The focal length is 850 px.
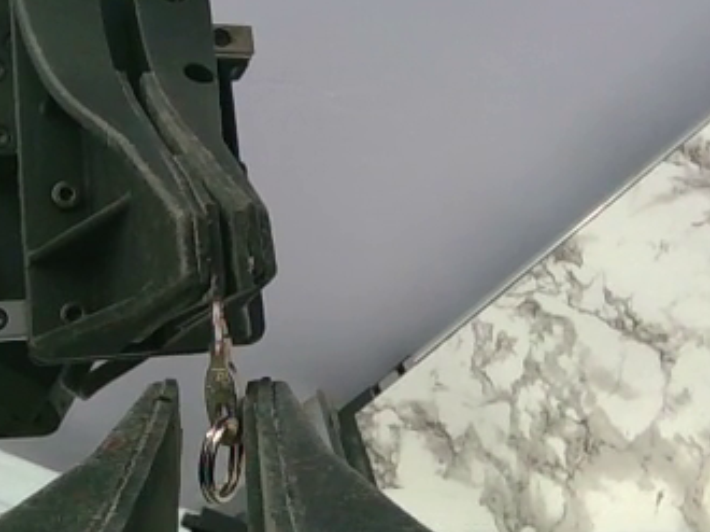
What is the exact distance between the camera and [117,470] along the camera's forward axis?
9.5 cm

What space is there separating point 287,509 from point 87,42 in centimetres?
14.5

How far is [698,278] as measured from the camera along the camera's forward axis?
0.59m

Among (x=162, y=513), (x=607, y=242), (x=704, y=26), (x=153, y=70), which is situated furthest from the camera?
(x=704, y=26)

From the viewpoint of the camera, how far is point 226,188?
0.493 ft

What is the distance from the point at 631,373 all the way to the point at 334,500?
522 mm

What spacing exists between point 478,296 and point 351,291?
119mm

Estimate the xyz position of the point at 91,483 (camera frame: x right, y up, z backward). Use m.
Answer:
(-0.030, -0.024, -0.091)

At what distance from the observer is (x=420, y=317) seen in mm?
794

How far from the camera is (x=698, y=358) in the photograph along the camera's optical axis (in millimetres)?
547

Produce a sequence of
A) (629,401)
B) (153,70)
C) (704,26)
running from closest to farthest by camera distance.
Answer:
(153,70) → (629,401) → (704,26)

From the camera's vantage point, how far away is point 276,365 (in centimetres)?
79.1

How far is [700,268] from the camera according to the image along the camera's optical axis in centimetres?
60.0

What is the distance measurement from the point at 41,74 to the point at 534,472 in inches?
18.39

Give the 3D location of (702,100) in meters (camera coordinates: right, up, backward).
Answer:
(0.291, 0.140, -0.754)

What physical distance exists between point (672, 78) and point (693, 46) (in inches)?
1.15

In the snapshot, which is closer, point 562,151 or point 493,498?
point 493,498

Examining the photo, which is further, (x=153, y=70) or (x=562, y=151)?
(x=562, y=151)

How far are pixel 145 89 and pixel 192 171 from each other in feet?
0.14

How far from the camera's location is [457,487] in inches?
24.00

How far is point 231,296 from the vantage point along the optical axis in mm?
146

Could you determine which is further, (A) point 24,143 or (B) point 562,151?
(B) point 562,151

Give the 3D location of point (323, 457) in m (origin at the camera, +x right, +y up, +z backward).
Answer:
(-0.004, -0.023, -0.102)
